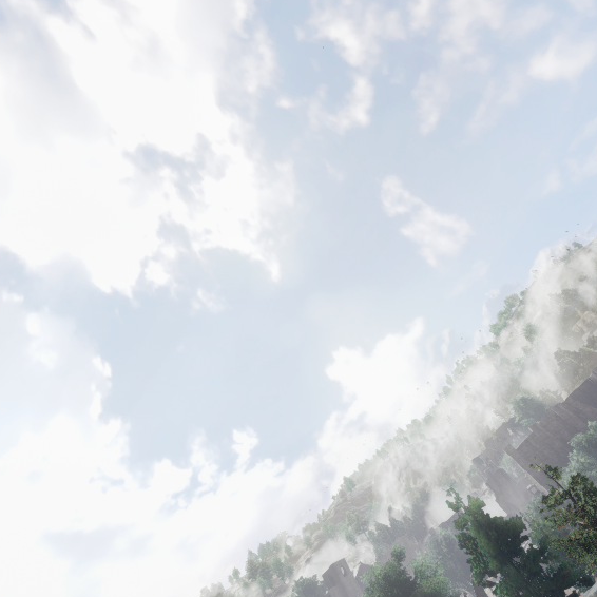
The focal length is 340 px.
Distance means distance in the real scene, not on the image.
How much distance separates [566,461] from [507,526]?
3613cm

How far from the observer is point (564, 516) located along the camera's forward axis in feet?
45.5

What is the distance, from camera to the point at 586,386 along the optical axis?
2211 inches

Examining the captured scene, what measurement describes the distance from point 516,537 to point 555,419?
37.5m

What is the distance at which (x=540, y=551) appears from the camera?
1962 cm

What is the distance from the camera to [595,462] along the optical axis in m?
37.0

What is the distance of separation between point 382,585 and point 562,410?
116 ft

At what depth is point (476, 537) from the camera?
22.0m

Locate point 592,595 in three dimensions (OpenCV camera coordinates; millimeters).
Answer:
(6923, 6961, 7972)

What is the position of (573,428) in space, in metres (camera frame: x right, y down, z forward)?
(39.07, 18.38, 47.53)

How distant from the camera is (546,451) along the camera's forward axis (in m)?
47.8

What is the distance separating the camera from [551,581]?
62.6 ft

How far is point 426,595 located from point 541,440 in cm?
2879

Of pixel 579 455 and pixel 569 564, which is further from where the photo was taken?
pixel 579 455

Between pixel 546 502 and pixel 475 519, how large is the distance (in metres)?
8.13

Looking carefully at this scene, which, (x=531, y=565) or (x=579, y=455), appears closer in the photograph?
(x=531, y=565)

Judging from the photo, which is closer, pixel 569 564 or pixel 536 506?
pixel 569 564

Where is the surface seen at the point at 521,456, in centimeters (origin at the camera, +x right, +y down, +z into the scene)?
(3231, 2266, 4863)

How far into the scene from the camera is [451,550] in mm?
56882

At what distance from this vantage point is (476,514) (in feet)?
72.9

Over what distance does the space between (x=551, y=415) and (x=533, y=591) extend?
3833 centimetres
